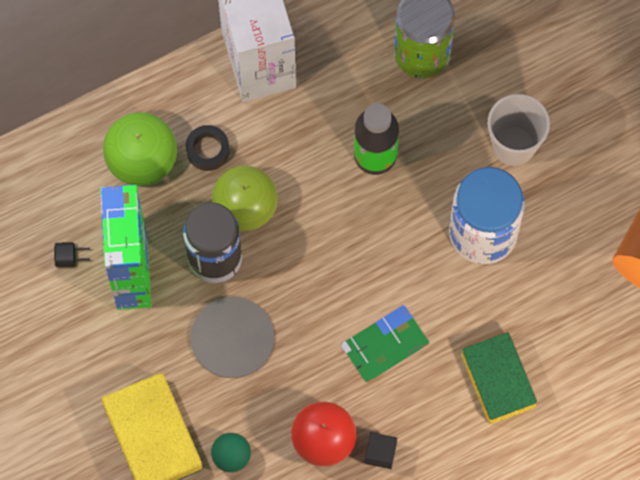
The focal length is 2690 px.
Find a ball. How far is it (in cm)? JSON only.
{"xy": [231, 452], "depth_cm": 294.0}
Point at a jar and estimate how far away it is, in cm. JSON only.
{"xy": [486, 215], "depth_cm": 292.8}
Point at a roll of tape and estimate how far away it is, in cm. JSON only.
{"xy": [200, 135], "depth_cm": 307.8}
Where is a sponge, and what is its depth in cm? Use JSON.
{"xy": [151, 431], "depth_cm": 296.1}
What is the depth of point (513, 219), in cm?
292.7
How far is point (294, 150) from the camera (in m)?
3.087
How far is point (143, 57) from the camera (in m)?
3.748
